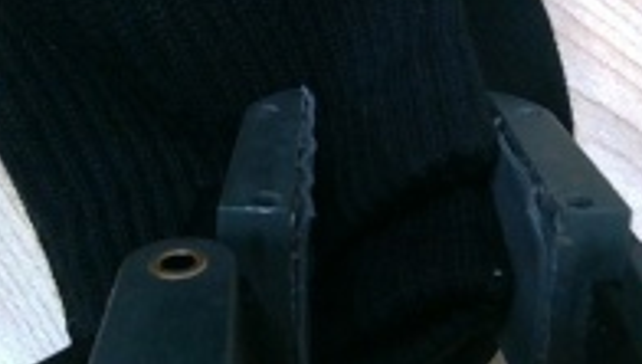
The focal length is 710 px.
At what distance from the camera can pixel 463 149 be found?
0.085 meters

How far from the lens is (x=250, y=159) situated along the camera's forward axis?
0.078 meters

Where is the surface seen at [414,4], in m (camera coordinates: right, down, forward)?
(0.012, -0.023, 0.090)

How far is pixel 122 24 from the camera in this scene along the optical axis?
0.082 m

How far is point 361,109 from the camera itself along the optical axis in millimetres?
91

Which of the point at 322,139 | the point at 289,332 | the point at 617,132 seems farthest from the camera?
the point at 617,132

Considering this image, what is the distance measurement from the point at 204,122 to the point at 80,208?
0.062 feet

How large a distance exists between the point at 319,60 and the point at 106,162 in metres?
0.030

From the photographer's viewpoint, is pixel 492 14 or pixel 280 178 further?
pixel 492 14

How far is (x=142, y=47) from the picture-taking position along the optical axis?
84 mm

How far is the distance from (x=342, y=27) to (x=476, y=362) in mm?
49

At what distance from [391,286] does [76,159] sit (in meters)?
0.042

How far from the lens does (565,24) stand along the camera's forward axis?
0.405 feet

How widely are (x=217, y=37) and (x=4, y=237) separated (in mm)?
68

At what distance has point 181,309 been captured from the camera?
57 mm

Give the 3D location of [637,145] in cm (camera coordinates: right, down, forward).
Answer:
(5.3, -0.6, 11.9)

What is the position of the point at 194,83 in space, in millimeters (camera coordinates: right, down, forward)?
(-16, -12, 89)

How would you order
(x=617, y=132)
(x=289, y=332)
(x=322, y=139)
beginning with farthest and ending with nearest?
(x=617, y=132) → (x=322, y=139) → (x=289, y=332)

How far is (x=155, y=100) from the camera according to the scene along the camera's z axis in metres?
0.089

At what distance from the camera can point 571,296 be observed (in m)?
0.069

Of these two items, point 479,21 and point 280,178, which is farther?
point 479,21

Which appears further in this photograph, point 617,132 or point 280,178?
point 617,132
